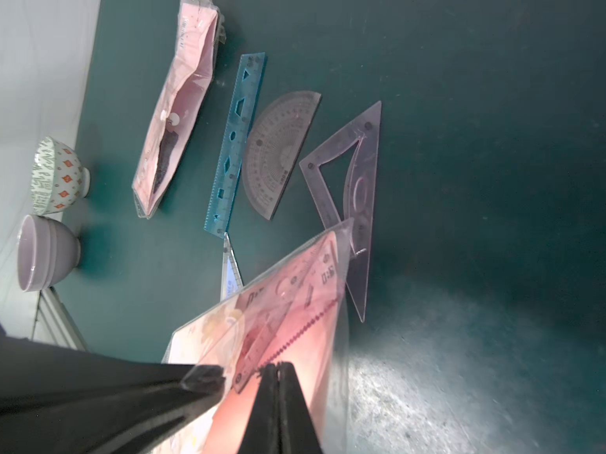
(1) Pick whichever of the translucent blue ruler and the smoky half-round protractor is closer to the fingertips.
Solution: the smoky half-round protractor
